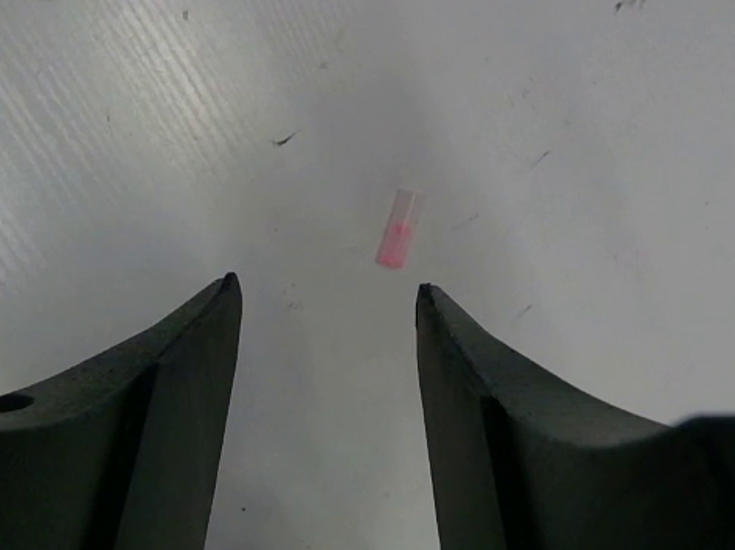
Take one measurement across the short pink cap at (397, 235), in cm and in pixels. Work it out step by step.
Actual size ~ 4.0 cm
Edge pixels: (389, 268), (408, 191)
Size in the image = sqrt((408 - 389)**2 + (268 - 191)**2) = 79 px
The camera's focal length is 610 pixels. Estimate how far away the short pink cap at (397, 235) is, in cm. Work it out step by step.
Depth = focal length * actual size / size in the image = 610 * 4.0 / 79 = 30.9 cm
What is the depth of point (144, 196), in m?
0.268
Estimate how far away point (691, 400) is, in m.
0.396
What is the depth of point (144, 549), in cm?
8.6
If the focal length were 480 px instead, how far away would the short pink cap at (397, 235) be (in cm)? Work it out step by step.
Depth = focal length * actual size / size in the image = 480 * 4.0 / 79 = 24.3 cm
